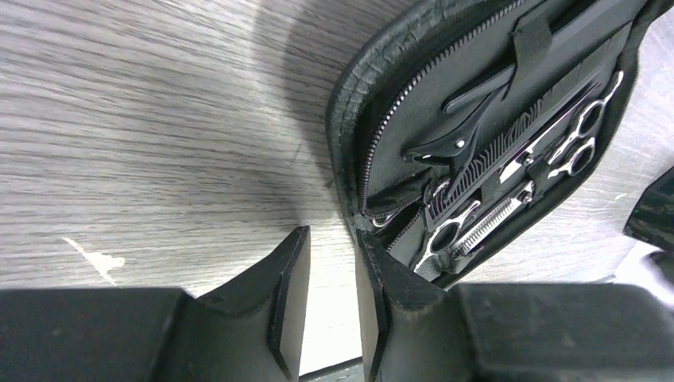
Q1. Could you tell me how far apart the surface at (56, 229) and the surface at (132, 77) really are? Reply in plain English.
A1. The segment joining the surface at (56, 229) and the surface at (132, 77) has a length of 51 millimeters.

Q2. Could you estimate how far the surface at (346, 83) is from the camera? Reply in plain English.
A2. The camera sees the surface at (346, 83) at a depth of 106 millimeters.

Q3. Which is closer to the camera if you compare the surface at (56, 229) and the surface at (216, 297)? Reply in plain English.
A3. Between the surface at (56, 229) and the surface at (216, 297), the lens is nearest to the surface at (216, 297).

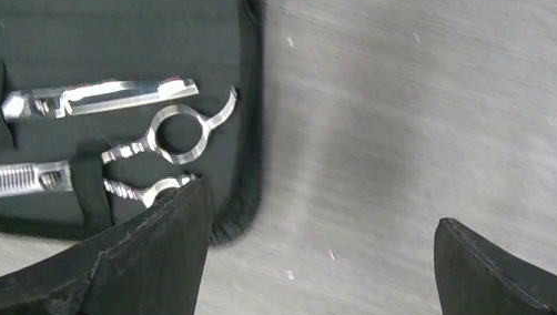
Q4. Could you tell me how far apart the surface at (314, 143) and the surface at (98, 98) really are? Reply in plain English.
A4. The segment joining the surface at (314, 143) and the surface at (98, 98) has a length of 106 millimeters.

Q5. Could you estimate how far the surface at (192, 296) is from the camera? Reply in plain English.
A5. The camera sees the surface at (192, 296) at a depth of 135 millimeters.

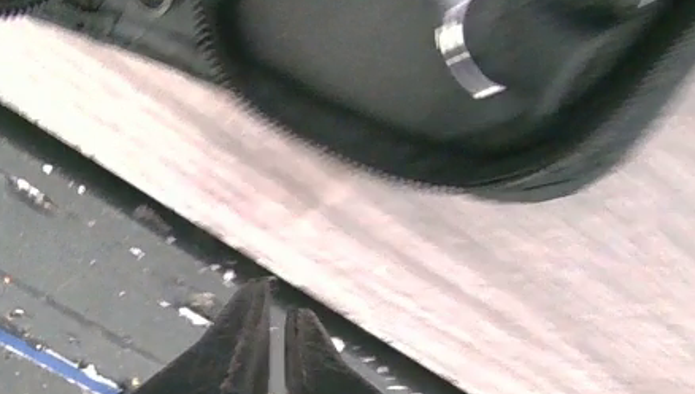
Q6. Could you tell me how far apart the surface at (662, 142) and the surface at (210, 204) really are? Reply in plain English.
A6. The segment joining the surface at (662, 142) and the surface at (210, 204) has a length of 103 millimeters.

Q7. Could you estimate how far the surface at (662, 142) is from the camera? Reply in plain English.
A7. The camera sees the surface at (662, 142) at a depth of 157 millimeters.

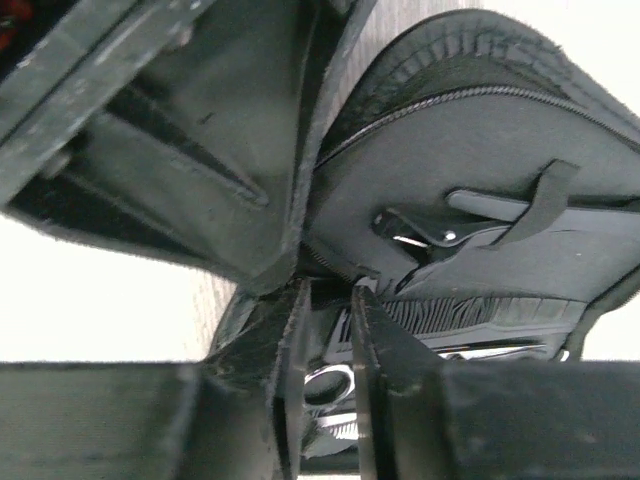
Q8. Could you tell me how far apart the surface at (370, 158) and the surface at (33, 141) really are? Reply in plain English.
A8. The segment joining the surface at (370, 158) and the surface at (33, 141) has a length of 86 millimeters.

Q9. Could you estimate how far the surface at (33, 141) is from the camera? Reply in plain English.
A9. The camera sees the surface at (33, 141) at a depth of 61 millimeters.

